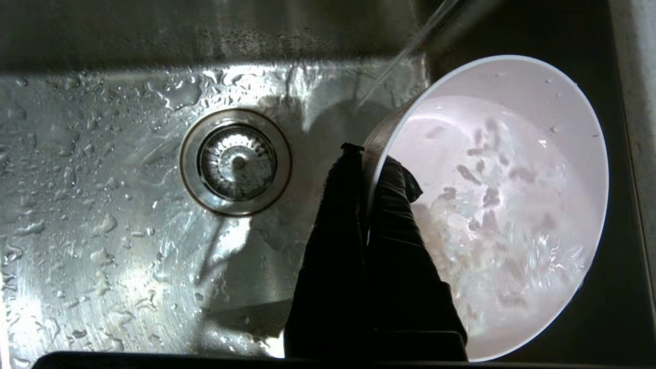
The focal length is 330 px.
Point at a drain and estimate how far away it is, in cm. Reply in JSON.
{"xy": [236, 155], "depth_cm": 37.2}
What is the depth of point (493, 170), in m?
0.18
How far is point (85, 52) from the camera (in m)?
0.31
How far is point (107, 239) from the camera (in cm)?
34.3
